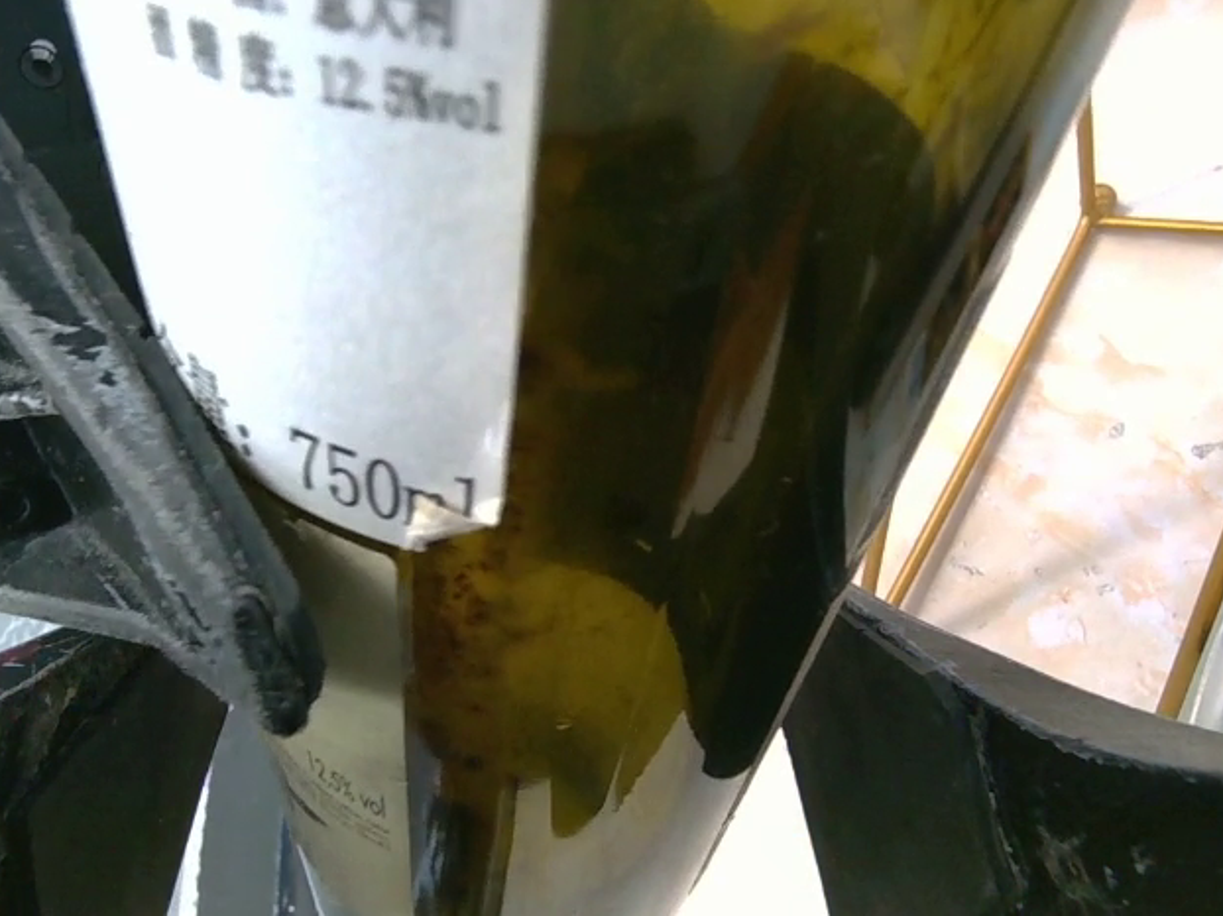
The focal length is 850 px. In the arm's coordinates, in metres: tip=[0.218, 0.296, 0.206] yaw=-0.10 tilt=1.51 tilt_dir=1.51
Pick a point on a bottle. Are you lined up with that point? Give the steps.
Bottle: pixel (575, 223)
Going straight down, the gripper lands at: (503, 567)
Error right in the image ≈ 0.057 m
Error up in the image ≈ -0.035 m (measured parallel to the ground, though from here the point appears above the landing spot)
Image right, in the arm's axes = (cos(yaw), sin(yaw)) = (cos(-0.10), sin(-0.10)) = (0.995, -0.100)
Image up, in the arm's axes = (-sin(yaw), cos(yaw)) = (0.100, 0.995)
Move = error right × image right + error up × image up = 0.057 × (0.995, -0.100) + (-0.035) × (0.100, 0.995) = (0.053, -0.041) m
Target = tip + move = (0.218, 0.296) + (0.053, -0.041) = (0.271, 0.255) m
Distance to move = √(0.053² + (-0.041)²) = 0.067 m
Lined up (within 0.02 m)? 0.067 ≥ 0.02, so no
